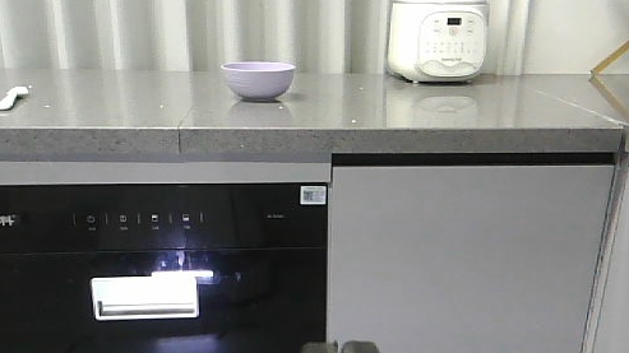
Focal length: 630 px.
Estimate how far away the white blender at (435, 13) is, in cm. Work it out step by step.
Physical span ≈ 21.0 cm
Edge pixels: (391, 13), (488, 13)
Span in the image = 488 - 391 = 97 px
Distance from the camera = focal length * physical span / span in the image = 630 * 21.0 / 97 = 136.4 cm
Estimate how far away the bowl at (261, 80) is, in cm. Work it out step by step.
Physical span ≈ 11.4 cm
Edge pixels: (226, 80), (291, 80)
Span in the image = 291 - 226 = 65 px
Distance from the camera = focal length * physical span / span in the image = 630 * 11.4 / 65 = 110.5 cm
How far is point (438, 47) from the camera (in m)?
1.338
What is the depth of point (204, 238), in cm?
100.7
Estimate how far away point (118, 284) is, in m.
1.020
